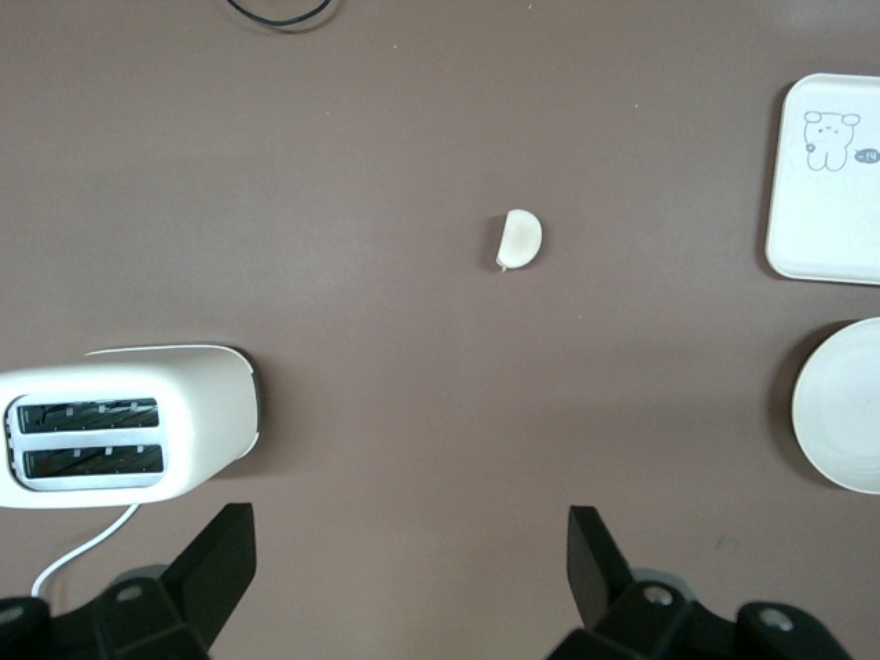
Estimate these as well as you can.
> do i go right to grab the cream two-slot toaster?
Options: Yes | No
No
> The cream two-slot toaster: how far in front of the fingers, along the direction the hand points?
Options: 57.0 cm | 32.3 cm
32.3 cm
